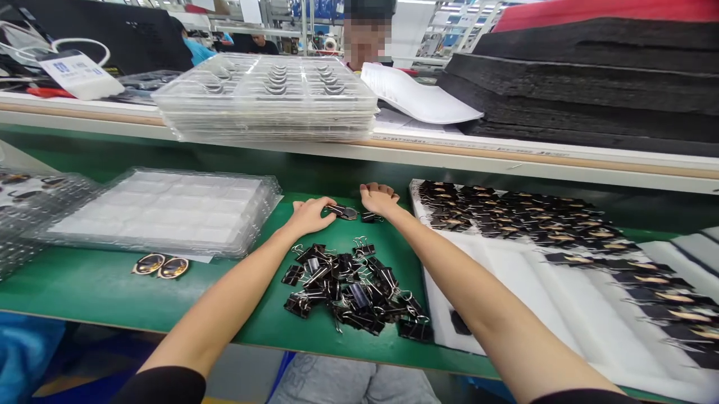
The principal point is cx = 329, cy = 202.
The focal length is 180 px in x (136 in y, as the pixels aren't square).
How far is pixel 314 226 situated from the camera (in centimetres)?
37.4

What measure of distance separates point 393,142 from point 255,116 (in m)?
0.189

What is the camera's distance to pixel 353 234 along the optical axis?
1.333ft

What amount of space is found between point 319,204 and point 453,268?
0.873ft

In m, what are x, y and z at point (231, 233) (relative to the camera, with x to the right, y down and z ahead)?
(-0.186, 0.079, 0.336)

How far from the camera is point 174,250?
0.326 metres

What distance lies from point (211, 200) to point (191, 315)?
0.902 ft

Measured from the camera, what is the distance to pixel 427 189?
1.513 ft

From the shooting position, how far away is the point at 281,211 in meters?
0.445

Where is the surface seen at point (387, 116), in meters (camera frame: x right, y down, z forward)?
(0.107, -0.211, 0.324)

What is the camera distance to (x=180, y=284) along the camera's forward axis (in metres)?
0.309

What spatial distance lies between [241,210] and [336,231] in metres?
0.216

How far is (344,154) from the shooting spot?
0.964 ft

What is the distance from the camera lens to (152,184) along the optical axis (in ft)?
1.347

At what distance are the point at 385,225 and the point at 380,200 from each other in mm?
91

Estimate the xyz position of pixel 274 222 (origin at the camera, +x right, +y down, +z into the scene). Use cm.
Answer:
(-12.9, 6.2, 42.1)

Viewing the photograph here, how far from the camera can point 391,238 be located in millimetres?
416

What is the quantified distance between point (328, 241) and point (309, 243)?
0.139 ft
